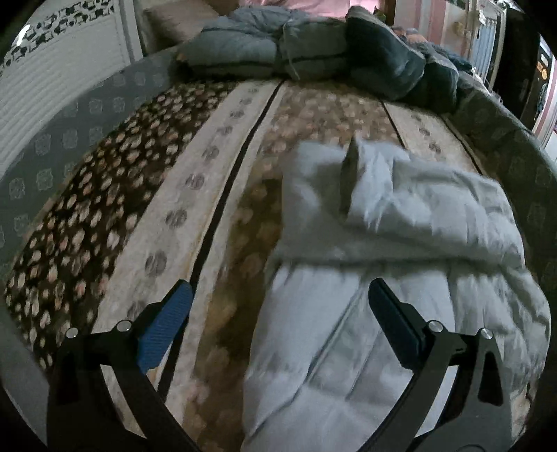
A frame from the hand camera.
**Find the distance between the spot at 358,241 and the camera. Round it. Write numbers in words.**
twenty-five centimetres

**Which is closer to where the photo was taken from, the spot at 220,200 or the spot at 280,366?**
the spot at 280,366

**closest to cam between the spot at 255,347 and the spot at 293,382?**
the spot at 293,382

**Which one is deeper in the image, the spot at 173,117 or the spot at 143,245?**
the spot at 173,117

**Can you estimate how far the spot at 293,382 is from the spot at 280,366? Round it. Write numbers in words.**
two centimetres

